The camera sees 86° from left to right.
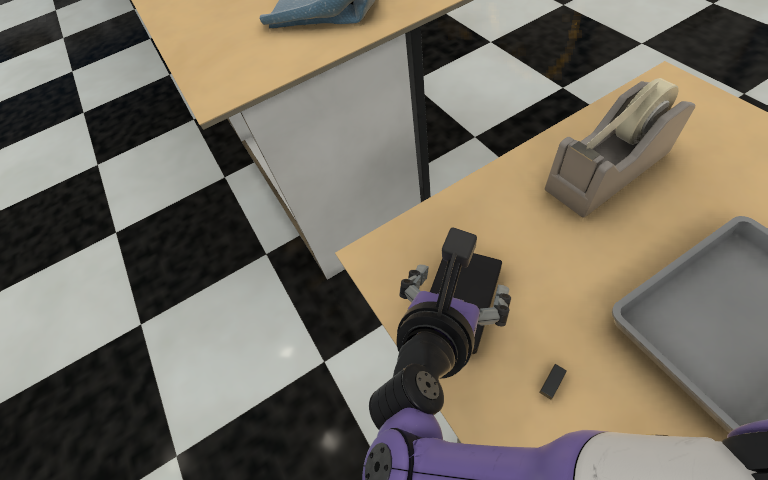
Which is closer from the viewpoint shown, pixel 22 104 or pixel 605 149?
pixel 605 149

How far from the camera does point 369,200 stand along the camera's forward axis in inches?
51.55

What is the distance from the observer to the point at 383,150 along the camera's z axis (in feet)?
3.894

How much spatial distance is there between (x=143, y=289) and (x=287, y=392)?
28.91 inches

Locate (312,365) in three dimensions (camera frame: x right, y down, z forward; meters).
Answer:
(-0.228, 0.400, 1.324)

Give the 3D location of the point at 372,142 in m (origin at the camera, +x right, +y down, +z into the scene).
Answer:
(-0.032, -0.268, 1.142)

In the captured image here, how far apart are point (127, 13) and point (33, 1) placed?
102.8 cm

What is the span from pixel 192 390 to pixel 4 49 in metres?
3.058

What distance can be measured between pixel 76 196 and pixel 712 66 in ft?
9.613

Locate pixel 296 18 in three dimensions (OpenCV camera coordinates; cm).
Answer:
(-19.5, -49.4, 92.7)

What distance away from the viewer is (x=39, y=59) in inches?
105.92

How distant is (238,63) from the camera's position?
0.905m

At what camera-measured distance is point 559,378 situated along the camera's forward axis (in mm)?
454

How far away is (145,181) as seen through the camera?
1909mm

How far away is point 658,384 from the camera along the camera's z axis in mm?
447

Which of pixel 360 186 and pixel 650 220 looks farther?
pixel 360 186

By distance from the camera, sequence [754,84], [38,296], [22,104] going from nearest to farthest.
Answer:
[38,296] → [754,84] → [22,104]

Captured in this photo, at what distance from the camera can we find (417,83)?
1.136 meters

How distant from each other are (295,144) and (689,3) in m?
2.305

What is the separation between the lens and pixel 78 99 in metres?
2.366

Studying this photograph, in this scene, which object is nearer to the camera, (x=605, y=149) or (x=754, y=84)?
(x=605, y=149)

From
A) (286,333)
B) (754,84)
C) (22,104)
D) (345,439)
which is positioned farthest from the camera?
(22,104)

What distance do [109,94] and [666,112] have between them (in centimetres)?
272.9
